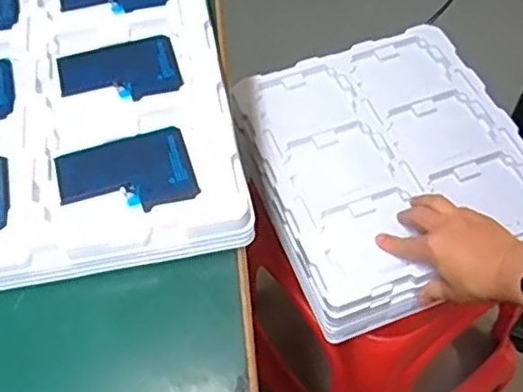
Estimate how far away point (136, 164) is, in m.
0.43
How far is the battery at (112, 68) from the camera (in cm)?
48.9
